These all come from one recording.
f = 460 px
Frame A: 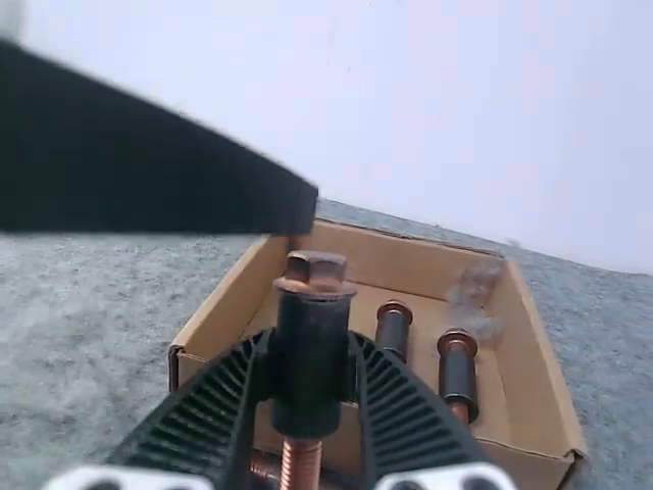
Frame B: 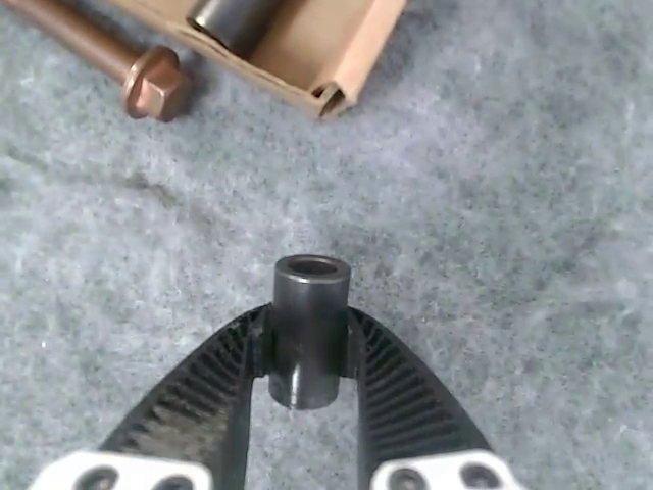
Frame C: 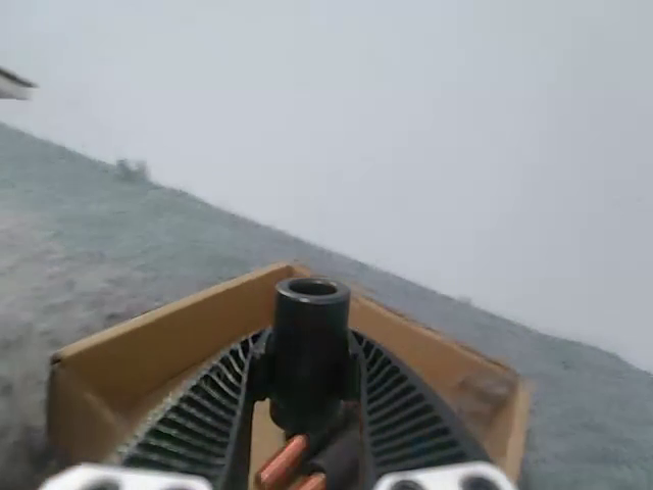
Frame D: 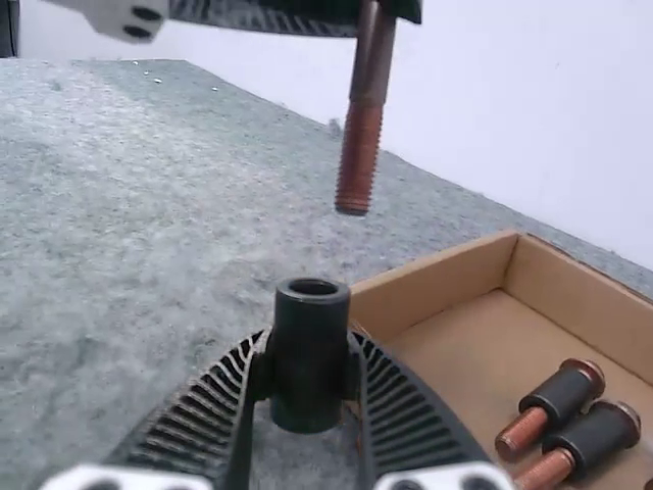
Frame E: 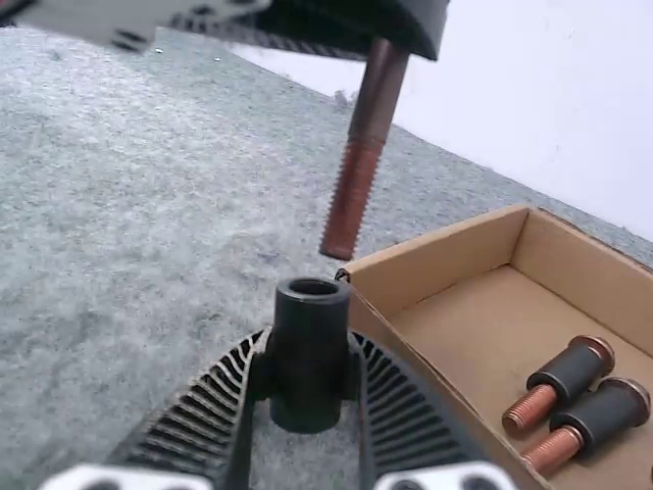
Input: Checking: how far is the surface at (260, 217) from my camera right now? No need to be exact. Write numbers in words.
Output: Twenty-seven centimetres.
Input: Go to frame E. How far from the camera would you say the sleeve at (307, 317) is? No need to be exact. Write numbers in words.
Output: Eleven centimetres.
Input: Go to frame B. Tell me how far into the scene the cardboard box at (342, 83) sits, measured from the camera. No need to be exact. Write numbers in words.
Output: Ten centimetres.
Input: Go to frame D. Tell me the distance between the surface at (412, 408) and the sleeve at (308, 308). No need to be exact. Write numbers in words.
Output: Three centimetres.
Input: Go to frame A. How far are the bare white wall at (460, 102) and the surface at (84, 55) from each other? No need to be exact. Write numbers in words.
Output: Forty-three centimetres.
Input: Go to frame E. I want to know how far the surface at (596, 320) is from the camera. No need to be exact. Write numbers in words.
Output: Twenty-six centimetres.
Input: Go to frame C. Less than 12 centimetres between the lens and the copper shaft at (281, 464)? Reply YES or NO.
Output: NO.
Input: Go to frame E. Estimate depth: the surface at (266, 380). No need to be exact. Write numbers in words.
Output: Eleven centimetres.
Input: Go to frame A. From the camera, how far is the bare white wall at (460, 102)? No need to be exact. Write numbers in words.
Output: Forty centimetres.
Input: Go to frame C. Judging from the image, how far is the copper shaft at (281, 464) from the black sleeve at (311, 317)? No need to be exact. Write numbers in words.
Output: Eleven centimetres.
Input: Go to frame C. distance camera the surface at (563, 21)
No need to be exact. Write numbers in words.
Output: Thirty-five centimetres.
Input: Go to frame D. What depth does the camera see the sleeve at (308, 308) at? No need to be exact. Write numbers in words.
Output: Eleven centimetres.
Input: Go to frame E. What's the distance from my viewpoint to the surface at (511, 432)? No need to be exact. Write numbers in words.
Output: Eighteen centimetres.
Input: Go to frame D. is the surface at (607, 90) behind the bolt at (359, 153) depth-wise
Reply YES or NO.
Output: YES.
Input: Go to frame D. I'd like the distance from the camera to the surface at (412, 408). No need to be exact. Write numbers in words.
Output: Nine centimetres.
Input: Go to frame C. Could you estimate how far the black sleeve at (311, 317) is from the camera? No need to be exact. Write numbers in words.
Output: Eleven centimetres.
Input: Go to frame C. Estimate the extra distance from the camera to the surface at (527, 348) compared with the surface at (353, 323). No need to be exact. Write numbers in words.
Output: Ten centimetres.
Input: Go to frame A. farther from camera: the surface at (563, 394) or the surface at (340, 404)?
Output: The surface at (563, 394).
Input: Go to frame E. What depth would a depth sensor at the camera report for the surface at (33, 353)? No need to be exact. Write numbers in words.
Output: Sixteen centimetres.
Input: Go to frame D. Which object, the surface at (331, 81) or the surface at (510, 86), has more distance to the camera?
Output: The surface at (331, 81).
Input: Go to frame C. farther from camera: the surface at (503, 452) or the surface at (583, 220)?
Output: The surface at (583, 220).
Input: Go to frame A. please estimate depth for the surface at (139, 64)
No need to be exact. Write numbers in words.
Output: Fifty-one centimetres.
